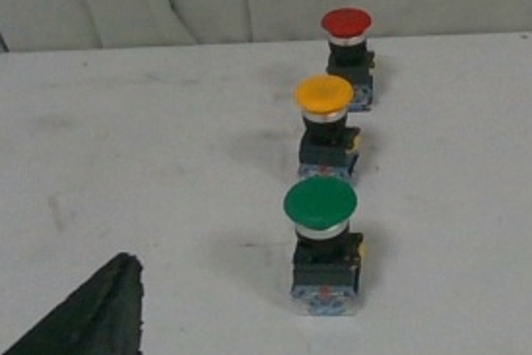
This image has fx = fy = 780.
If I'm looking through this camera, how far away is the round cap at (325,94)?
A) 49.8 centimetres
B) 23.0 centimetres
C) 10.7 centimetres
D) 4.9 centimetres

A

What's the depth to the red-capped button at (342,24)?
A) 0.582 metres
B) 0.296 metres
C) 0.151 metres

A

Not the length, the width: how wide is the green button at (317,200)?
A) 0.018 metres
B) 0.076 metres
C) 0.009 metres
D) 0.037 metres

D

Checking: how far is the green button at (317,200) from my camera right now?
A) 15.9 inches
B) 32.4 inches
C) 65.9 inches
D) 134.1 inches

A

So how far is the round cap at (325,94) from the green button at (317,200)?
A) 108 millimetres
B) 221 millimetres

A

